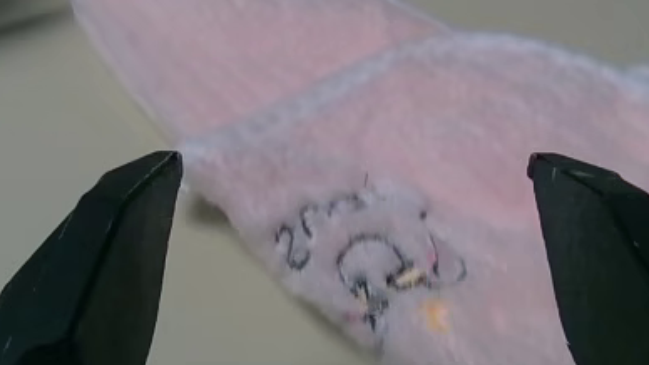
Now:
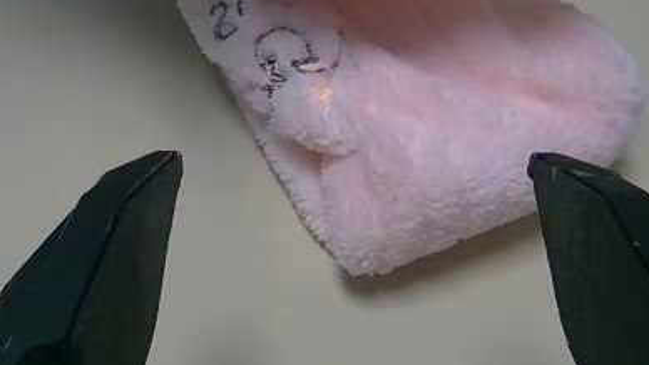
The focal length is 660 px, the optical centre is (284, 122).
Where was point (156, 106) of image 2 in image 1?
[248, 348]
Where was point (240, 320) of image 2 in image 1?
out of view
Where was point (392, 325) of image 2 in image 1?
out of view
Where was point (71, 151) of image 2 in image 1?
out of view
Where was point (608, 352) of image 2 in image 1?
on the gripper
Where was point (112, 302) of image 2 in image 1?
on the gripper
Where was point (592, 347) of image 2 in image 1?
on the gripper
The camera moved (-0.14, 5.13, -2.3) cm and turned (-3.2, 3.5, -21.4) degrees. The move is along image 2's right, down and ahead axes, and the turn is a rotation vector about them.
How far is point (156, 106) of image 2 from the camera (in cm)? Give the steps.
Match in image 1: (248, 348)
Lens distortion: small
Without the rotation = (248, 348) rotated by (3.2, -3.5, 21.4) degrees = (136, 274)
Shift in y = 274 - 106 = 168 px
Pixels from centre = 274 - 122 = 152 px
Depth = (focal length × move down - pixels from centre × move ahead) / shift = (660 × 5.13 - 152 × (-2.3)) / 168 = (3385.8 - (-349.6)) / 168 = 3735.4 / 168 = 22.2 cm
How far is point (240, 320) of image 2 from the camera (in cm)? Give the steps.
Match in image 1: out of view, so can't triangulate
Depth by eye ≈ 17.0 cm
